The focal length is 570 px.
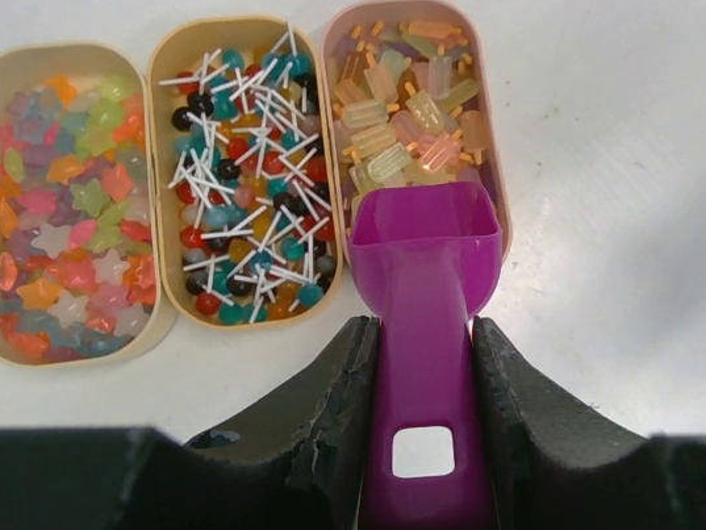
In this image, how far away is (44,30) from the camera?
41.0 cm

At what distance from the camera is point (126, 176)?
36.0 cm

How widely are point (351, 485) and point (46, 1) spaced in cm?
43.9

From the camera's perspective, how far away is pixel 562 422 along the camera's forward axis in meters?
0.08

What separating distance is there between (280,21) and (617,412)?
0.33m

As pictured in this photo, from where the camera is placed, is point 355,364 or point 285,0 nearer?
point 355,364

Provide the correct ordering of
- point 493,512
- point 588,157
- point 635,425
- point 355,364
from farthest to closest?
1. point 588,157
2. point 635,425
3. point 355,364
4. point 493,512

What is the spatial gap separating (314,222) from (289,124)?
0.06m

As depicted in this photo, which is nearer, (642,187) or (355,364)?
(355,364)

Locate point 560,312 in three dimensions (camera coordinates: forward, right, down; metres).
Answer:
(0.367, 0.139, 0.032)

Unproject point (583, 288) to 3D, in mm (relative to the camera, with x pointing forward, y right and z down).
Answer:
(369, 156, 16)

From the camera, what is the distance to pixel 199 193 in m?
0.35

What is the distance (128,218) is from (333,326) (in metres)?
0.14

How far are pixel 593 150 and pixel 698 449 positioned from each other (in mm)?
394

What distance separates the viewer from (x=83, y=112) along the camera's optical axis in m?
0.38

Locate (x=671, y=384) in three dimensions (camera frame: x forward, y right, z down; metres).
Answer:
(0.357, 0.214, 0.081)

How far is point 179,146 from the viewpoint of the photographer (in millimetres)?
375

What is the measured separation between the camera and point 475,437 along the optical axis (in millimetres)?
104

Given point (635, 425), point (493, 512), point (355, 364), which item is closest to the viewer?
point (493, 512)

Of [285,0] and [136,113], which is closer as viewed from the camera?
[136,113]

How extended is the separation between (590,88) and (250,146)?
9.48 inches

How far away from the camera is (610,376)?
14.16 inches

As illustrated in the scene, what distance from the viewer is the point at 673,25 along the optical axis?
394 millimetres
